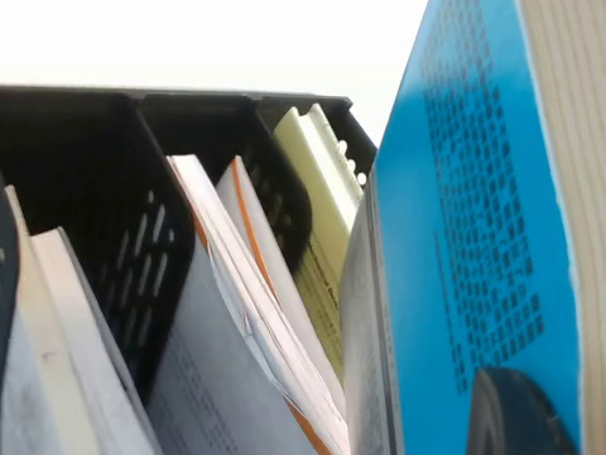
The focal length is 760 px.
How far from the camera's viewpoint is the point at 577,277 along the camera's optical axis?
109mm

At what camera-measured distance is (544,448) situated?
0.278 ft

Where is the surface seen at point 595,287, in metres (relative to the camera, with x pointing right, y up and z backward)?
(0.041, -0.008, -0.108)

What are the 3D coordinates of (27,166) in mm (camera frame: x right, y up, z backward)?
(-149, 33, -412)

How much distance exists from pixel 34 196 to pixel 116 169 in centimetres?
4.7

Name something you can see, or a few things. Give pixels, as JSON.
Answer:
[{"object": "book", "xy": [475, 207]}]

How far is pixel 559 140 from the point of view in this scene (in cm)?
11.8

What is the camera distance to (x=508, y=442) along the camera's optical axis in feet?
0.281

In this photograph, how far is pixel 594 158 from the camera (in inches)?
4.48

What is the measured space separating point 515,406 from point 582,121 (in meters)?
0.047

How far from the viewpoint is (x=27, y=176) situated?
41.6 cm

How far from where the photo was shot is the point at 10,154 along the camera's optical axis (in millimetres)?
401

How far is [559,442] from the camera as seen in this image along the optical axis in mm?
86
